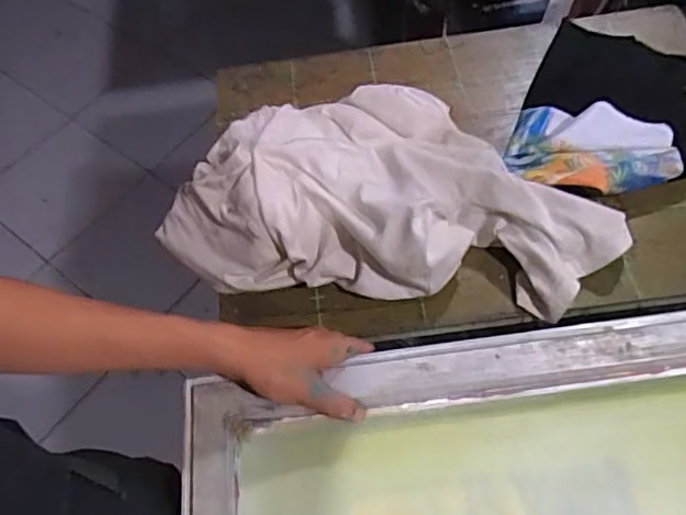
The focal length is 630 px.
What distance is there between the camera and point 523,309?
23.60 inches

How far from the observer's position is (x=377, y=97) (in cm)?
68.4

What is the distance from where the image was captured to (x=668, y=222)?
634mm

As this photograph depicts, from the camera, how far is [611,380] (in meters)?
0.555

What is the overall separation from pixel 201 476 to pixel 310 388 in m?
0.114

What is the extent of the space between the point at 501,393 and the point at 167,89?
1771 mm

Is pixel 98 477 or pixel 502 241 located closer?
pixel 98 477

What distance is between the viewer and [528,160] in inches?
25.56

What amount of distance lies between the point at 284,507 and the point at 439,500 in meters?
0.127

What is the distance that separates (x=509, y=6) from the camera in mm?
1329

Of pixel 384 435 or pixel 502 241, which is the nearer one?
pixel 384 435

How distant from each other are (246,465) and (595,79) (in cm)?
57.0

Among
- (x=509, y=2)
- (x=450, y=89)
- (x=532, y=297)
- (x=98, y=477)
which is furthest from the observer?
(x=509, y=2)

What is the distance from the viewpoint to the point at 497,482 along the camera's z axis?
1.698 feet

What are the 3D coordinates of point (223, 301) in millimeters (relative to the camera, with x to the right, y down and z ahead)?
(-120, 44, 622)

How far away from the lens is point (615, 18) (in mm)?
791

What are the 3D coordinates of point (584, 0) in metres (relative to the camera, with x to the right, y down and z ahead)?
(0.391, -0.416, 1.016)

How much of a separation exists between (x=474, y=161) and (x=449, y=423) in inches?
9.66

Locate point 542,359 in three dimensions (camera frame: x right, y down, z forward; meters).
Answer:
(0.169, 0.086, 0.539)

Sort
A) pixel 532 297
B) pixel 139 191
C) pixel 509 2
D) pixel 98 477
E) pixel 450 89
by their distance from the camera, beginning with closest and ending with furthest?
pixel 98 477
pixel 532 297
pixel 450 89
pixel 509 2
pixel 139 191

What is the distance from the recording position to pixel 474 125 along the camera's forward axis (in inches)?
29.31

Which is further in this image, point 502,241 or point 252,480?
point 502,241

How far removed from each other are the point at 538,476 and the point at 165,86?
72.77 inches
